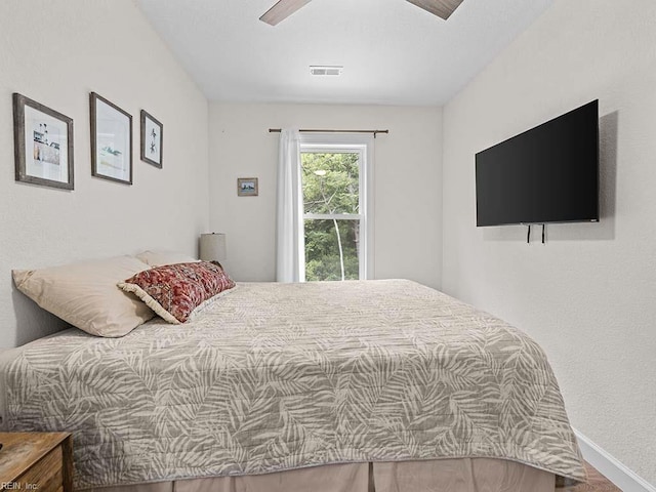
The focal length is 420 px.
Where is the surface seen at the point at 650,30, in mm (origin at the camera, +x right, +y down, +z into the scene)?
(1402, -938, 1835)

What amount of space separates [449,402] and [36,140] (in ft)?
6.10

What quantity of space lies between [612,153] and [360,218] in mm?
2781

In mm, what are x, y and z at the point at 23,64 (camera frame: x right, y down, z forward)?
(-1129, -674, 1562)

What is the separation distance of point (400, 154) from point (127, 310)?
3.49 m

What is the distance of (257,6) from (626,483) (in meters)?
3.17

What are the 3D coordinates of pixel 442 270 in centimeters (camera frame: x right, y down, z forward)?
(125, 26, 460)

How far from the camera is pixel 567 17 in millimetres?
2424

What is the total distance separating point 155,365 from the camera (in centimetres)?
142

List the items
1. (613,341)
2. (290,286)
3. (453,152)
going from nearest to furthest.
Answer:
(613,341) → (290,286) → (453,152)

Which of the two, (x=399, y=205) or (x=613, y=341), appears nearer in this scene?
(x=613, y=341)

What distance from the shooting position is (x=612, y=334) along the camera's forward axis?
2.06 meters

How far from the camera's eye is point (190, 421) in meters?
1.41

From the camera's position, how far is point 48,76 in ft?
5.65

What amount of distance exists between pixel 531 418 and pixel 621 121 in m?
1.46

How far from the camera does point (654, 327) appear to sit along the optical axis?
71.5 inches

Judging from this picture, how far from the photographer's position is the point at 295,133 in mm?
4387

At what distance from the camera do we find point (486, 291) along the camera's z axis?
139 inches

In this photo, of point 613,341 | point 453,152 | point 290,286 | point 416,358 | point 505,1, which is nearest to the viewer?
point 416,358

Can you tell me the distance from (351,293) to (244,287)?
0.83 meters

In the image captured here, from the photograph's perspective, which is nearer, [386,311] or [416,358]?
[416,358]

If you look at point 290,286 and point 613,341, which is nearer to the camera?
point 613,341

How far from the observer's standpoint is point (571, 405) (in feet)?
7.95
